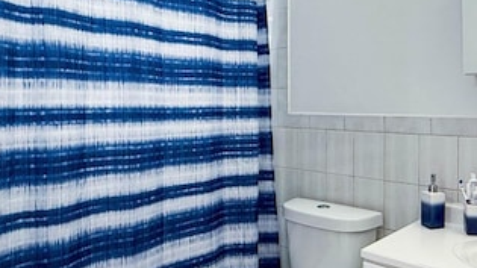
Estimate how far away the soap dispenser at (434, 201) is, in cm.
150.9
